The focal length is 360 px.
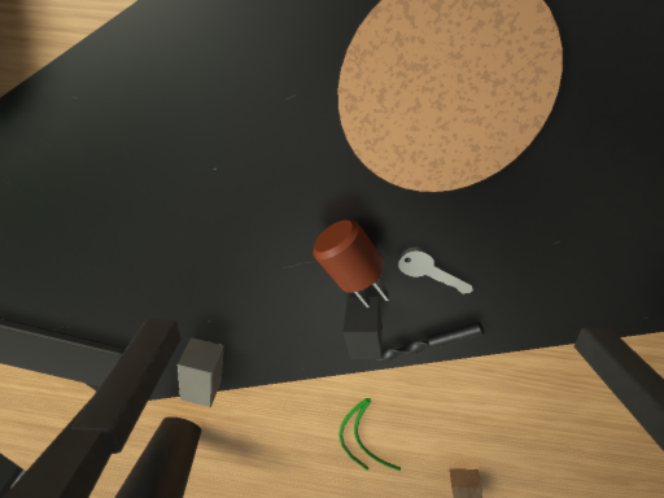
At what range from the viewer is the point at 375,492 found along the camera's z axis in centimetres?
48.1

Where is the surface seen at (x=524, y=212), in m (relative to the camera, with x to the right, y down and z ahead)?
(0.098, -0.019, 0.182)

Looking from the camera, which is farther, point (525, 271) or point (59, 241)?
point (59, 241)

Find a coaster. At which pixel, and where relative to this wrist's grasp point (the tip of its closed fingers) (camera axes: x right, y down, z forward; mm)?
(448, 88), offset (35, -88, 50)

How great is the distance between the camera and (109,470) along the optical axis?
22.56 inches

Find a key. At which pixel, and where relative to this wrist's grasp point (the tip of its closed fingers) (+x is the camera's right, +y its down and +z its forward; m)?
[427, 266], offset (0.043, -0.012, 0.113)

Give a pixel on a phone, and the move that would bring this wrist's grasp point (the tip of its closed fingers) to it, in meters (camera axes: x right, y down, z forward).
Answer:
[56, 353], offset (-0.265, 0.073, 0.229)

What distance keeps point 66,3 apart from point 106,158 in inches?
2.79

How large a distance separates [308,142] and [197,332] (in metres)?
0.194

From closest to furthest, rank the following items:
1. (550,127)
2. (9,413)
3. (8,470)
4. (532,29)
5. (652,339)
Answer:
(532,29), (550,127), (652,339), (9,413), (8,470)

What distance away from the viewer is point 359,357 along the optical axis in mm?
233

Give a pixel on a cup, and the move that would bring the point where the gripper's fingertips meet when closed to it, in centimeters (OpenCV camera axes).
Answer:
(164, 462), offset (-18.6, 19.7, 27.0)

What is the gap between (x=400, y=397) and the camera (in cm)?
31.5

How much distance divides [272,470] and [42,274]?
1.229 ft

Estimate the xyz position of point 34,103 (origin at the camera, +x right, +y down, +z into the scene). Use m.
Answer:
(-0.149, -0.073, 0.177)

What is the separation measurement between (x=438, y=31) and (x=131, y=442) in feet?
1.891

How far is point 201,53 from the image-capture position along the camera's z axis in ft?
0.501

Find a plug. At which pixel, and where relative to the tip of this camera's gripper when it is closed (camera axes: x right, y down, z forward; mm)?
(350,258), offset (-3, -18, 85)

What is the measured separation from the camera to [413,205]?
0.187 meters

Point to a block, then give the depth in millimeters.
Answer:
(200, 371), 275 millimeters

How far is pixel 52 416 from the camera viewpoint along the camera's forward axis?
1.489ft

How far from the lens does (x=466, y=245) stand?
200 millimetres

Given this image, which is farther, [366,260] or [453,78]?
[366,260]
